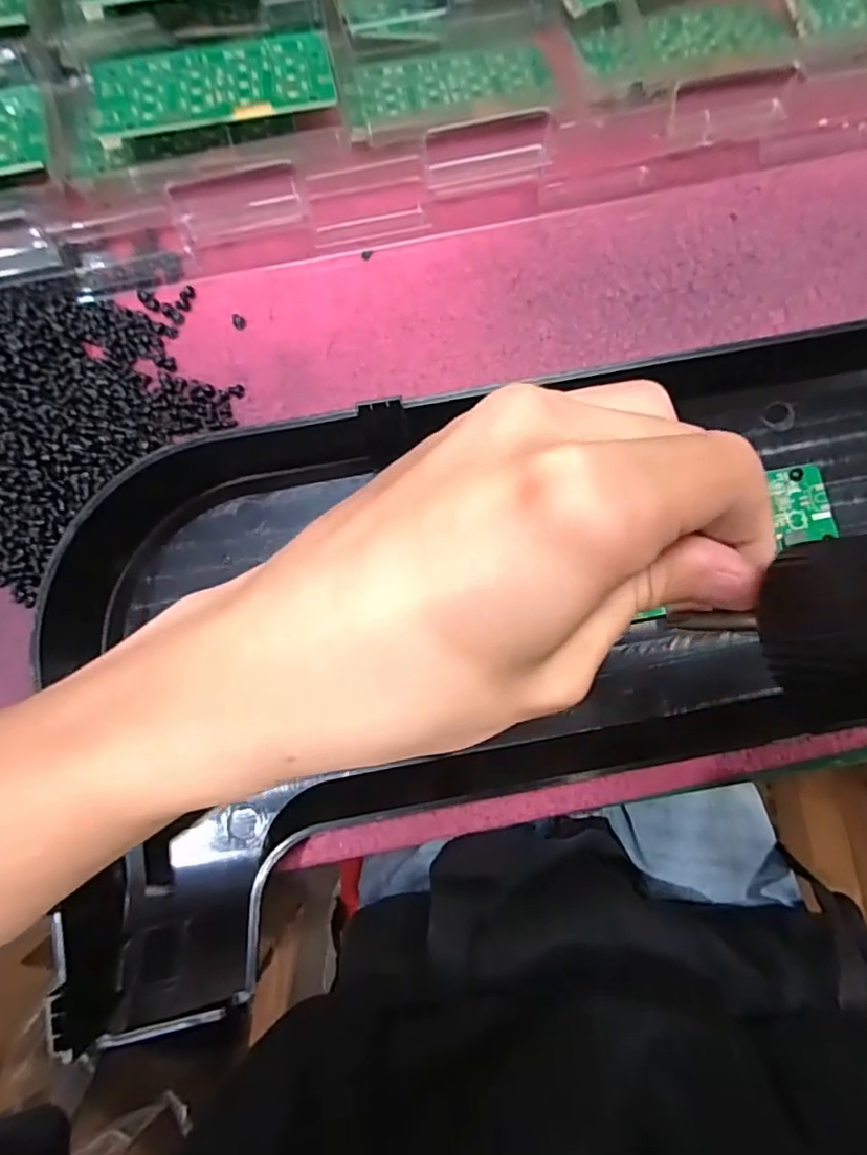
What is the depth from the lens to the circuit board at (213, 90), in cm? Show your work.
Opposite edges: (93, 101), (332, 66)
Real size parallel to the image plane ≈ 9.7 cm
Size in the image = √((332 − 93)² + (101 − 66)²) = 242 px
Focal length ≈ 630 px
Depth = focal length × real size ÷ size in the image = 630 × 9.7 ÷ 242 = 25.3 cm
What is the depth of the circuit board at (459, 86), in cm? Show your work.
Opposite edges: (344, 98), (548, 66)
Real size parallel to the image plane ≈ 9.1 cm
Size in the image = √((548 − 344)² + (98 − 66)²) = 206 px
Depth = focal length × real size ÷ size in the image = 630 × 9.1 ÷ 206 = 27.8 cm
